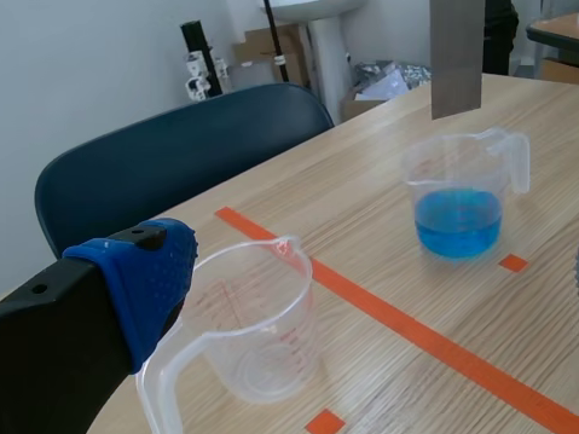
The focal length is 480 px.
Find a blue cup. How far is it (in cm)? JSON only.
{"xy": [462, 192], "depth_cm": 37.9}
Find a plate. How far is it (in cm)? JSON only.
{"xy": [457, 29], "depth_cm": 31.5}
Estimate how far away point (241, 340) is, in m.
0.275
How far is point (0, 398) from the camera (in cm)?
6.2
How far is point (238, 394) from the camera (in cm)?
32.7
